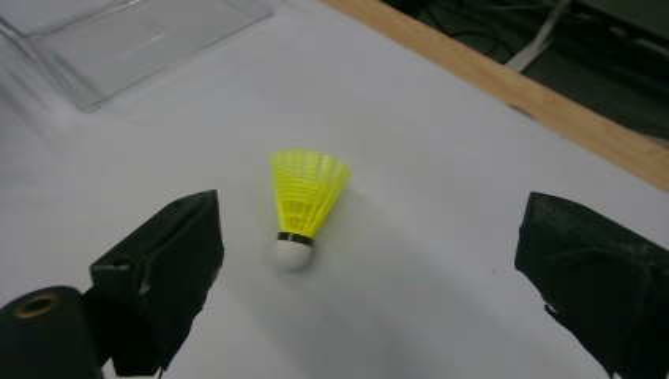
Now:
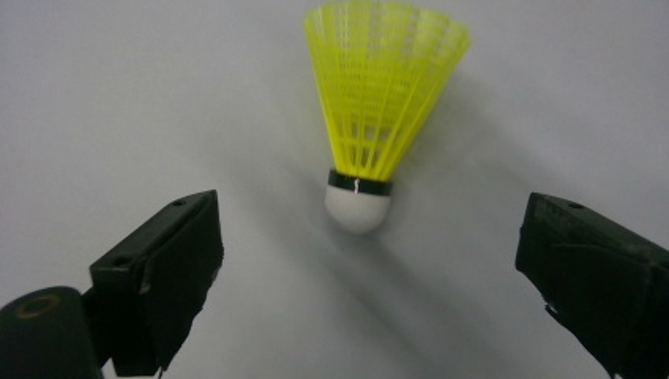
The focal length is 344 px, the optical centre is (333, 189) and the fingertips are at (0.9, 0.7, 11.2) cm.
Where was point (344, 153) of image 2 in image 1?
[286, 221]
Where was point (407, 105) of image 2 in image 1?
[319, 196]
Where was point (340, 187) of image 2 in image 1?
[283, 239]
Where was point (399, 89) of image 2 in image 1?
[315, 188]
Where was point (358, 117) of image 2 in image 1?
[294, 202]
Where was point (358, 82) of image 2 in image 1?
[295, 184]
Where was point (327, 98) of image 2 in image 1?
[279, 193]
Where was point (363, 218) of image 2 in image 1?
[296, 256]
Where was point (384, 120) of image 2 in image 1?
[307, 203]
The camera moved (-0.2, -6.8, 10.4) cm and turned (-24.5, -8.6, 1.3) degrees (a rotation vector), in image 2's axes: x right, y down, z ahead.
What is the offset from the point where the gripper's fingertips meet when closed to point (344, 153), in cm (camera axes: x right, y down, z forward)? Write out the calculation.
In image 1: (286, 221)
Lens distortion: small
Corrected for the turn = (286, 221) rotated by (24.5, 8.6, -1.3) degrees = (337, 70)
Parallax in y = 70 − 153 = -83 px
Pixels from centre = 70 − 189 = -119 px
Depth = (focal length × move down − pixels from centre × move ahead) ÷ parallax = (344 × (-6.8) − (-119) × 10.4) ÷ (-83) = (-2339.2 − (-1237.6)) ÷ (-83) = -1101.6 ÷ (-83) = 13.3 cm
Right of the camera = (x − centre x) × depth ÷ focal length = (344 − 333) × 13.3 ÷ 344 = 0.4 cm
Down from the camera = (y − centre y) × depth ÷ focal length = (153 − 189) × 13.3 ÷ 344 = -1.4 cm
Offset = (right, down, depth) − fingertips = (0.4, -1.4, 13.3) − (0.9, 0.7, 11.2) = (-0.5, -2.1, 2.1) cm
Between the fingers? no
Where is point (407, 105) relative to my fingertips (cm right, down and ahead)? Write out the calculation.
In image 1: (319, 196)
Lens distortion: small
Corrected for the turn = (319, 196) rotated by (24.5, 8.6, -1.3) degrees = (371, 40)
Parallax in y = 40 − 105 = -65 px
Pixels from centre = 40 − 189 = -149 px
Depth = (focal length × move down − pixels from centre × move ahead) ÷ parallax = (344 × (-6.8) − (-149) × 10.4) ÷ (-65) = (-2339.2 − (-1549.6)) ÷ (-65) = -789.6 ÷ (-65) = 12.1 cm
Right of the camera = (x − centre x) × depth ÷ focal length = (407 − 333) × 12.1 ÷ 344 = 2.6 cm
Down from the camera = (y − centre y) × depth ÷ focal length = (105 − 189) × 12.1 ÷ 344 = -3.0 cm
Offset = (right, down, depth) − fingertips = (2.6, -3.0, 12.1) − (0.9, 0.7, 11.2) = (1.7, -3.7, 0.9) cm
Between the fingers? no
